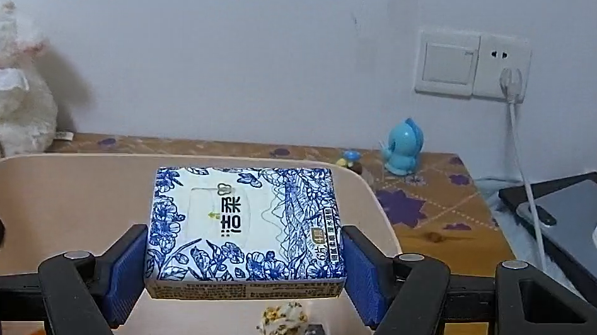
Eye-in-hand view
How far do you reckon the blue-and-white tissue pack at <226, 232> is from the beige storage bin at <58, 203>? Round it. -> 28 centimetres
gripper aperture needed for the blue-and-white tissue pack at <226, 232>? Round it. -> 5 centimetres
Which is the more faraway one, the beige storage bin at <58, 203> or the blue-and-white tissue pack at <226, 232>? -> the beige storage bin
